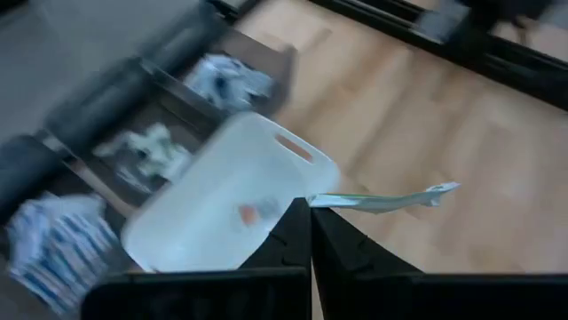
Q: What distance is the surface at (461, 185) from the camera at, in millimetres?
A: The surface at (461, 185) sits about 375 mm away.
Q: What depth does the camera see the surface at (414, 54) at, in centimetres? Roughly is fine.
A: 48 cm.
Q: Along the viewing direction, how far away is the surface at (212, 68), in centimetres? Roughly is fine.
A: About 41 cm from the camera.
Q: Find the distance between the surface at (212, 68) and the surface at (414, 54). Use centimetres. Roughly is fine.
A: Around 34 cm, point to point.
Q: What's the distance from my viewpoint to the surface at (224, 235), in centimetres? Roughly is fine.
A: 35 cm or so.
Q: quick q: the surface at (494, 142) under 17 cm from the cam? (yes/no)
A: no
